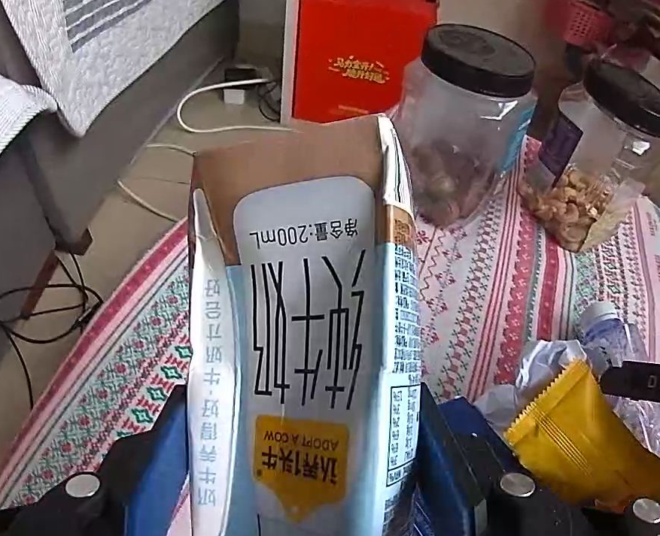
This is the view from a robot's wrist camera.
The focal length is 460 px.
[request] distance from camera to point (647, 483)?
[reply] ~190 millimeters.
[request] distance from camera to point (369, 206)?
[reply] ~92 millimeters.
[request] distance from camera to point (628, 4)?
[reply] ~826 millimeters.
